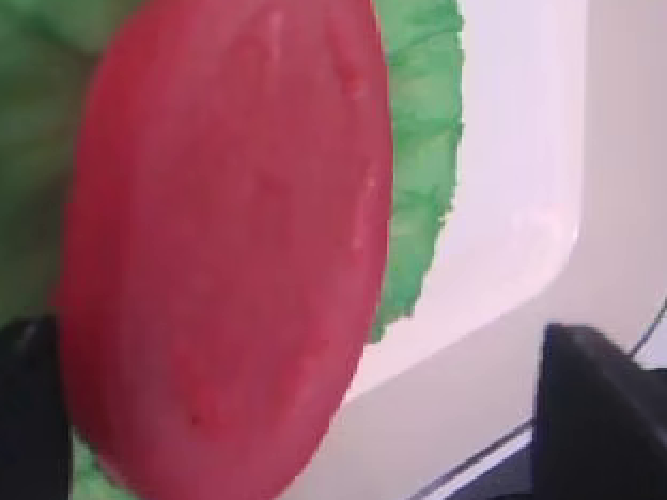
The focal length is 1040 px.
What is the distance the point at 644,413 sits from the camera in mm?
98

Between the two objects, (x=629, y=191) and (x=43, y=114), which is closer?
(x=43, y=114)

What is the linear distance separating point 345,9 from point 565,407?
61mm

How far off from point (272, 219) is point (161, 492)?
0.035 meters

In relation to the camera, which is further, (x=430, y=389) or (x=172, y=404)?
(x=430, y=389)

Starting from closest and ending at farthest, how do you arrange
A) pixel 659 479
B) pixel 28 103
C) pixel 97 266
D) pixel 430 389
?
pixel 659 479, pixel 97 266, pixel 28 103, pixel 430 389

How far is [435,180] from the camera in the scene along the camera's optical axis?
0.196 m

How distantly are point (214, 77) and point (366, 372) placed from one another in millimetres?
128

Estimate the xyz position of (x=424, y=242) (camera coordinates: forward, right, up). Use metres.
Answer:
(0.198, 0.017, 0.001)

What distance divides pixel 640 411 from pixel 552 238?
6.86 inches

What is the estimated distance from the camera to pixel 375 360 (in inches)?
9.38

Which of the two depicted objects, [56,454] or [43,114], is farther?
[43,114]

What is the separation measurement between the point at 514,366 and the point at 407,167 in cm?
8.3

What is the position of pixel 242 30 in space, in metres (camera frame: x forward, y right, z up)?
(0.125, -0.011, 0.027)

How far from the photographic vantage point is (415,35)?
179 millimetres

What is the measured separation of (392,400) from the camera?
9.44 inches

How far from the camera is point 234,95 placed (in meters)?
0.124

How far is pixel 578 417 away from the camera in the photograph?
10.9 centimetres

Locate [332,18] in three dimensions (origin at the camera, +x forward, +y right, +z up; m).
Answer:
(0.140, 0.000, 0.031)

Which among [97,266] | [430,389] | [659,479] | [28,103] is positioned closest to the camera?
[659,479]

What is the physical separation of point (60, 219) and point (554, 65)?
0.138 metres

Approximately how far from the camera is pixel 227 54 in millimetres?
123

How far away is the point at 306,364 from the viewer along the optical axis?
0.141 metres
